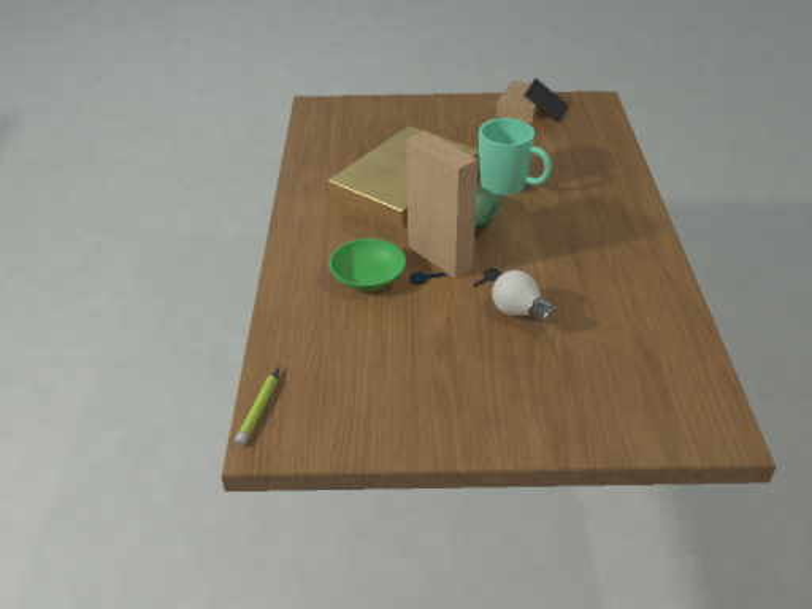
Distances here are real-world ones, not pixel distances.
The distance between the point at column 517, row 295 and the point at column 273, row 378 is 31 cm.
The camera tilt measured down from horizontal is 41°.
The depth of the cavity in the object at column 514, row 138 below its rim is 9 cm.
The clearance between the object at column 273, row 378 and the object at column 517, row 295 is 27 cm.
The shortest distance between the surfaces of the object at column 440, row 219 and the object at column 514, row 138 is 14 cm.
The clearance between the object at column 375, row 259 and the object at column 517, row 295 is 12 cm.
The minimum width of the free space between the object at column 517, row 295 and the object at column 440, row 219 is 7 cm.
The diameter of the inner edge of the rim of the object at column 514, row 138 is 7 cm.
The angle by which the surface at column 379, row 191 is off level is 1°.
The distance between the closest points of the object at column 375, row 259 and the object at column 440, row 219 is 3 cm.
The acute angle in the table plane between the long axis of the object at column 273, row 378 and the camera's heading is 15°.
